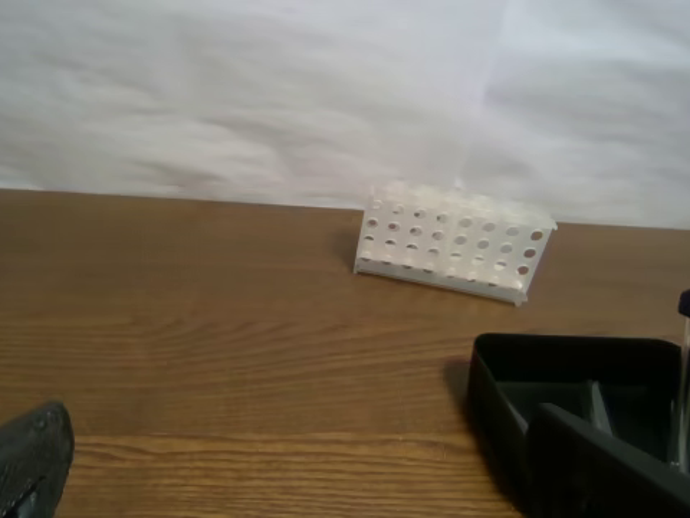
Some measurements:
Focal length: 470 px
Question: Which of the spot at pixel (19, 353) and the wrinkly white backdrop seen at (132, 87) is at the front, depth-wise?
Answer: The spot at pixel (19, 353) is nearer.

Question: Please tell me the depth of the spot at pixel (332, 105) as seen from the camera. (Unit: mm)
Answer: Somewhere near 581 millimeters.

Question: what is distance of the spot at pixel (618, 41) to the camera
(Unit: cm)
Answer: Estimated at 60.7 centimeters.

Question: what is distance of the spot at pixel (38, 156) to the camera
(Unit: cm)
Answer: 55.2 centimeters.

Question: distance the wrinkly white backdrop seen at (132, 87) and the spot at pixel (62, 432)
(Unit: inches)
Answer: Around 21.2 inches, point to point.

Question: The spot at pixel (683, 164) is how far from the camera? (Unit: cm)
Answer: Around 71.9 centimeters.

